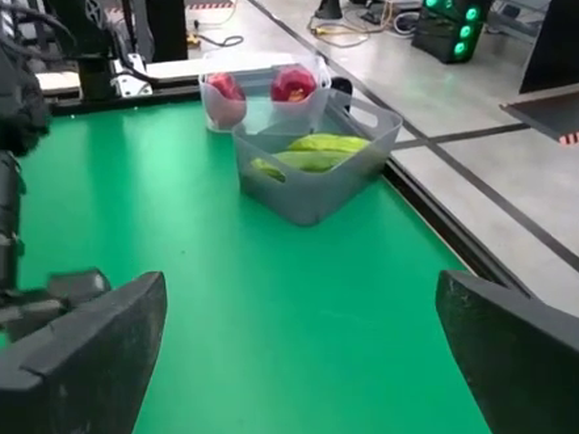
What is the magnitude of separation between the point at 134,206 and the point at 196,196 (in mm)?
77

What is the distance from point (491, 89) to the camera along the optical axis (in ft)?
10.269

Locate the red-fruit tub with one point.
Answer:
(256, 95)

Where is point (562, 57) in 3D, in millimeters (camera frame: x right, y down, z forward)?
(1858, -1094, 3070)

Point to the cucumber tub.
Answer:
(317, 164)

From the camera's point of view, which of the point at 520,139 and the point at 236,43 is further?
the point at 236,43

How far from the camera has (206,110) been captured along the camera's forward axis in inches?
25.86

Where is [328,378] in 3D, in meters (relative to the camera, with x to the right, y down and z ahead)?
(0.033, 0.137, 0.365)

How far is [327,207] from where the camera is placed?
1.678ft

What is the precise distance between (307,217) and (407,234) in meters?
0.121

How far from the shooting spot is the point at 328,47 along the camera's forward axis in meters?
3.594

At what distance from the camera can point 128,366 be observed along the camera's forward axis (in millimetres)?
81

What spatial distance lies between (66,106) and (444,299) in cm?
70.8

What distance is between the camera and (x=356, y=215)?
0.537m

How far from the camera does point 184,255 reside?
45.8cm

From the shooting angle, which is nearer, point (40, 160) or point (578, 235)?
point (40, 160)

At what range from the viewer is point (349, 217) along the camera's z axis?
1.749 ft

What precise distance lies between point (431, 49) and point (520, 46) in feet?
2.642

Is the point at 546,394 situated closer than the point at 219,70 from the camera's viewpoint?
Yes
